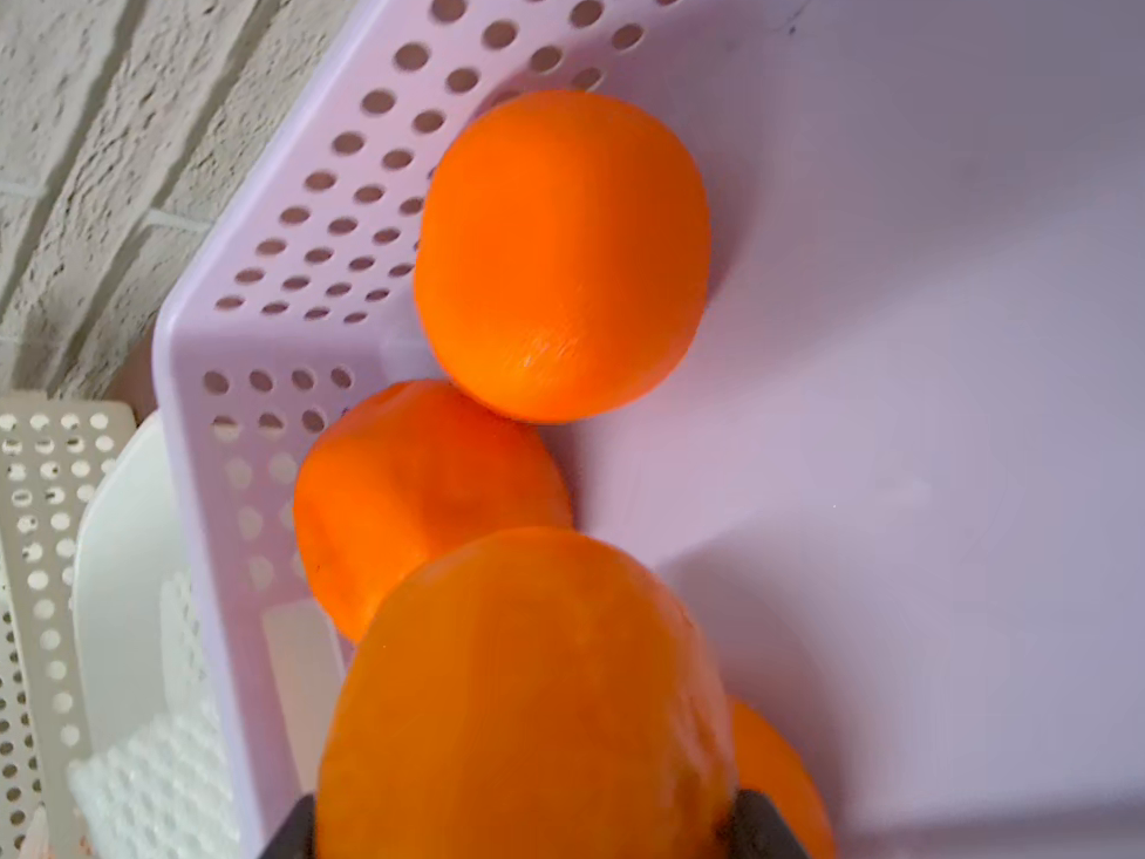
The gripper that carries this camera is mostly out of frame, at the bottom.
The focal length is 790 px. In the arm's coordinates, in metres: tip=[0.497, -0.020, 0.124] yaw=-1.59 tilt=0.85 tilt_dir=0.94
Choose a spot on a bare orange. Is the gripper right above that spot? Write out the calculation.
Bare orange: at (423, 475)
Where the gripper would land: (542, 841)
Error right in the picture ≈ -0.087 m
Error up in the picture ≈ 0.030 m
Picture right, in the arm's axes = (cos(yaw), sin(yaw)) = (cos(-1.59), sin(-1.59)) = (-0.019, -1.000)
Picture up, in the arm's axes = (-sin(yaw), cos(yaw)) = (1.000, -0.019)
Move = error right × picture right + error up × picture up = -0.087 × (-0.019, -1.000) + 0.030 × (1.000, -0.019) = (0.032, 0.086) m
Target = tip + move = (0.497, -0.020) + (0.032, 0.086) = (0.529, 0.066) m
Distance to move = √(0.032² + 0.086²) = 0.092 m
Lined up (within 0.02 m)? 0.092 ≥ 0.02, so no
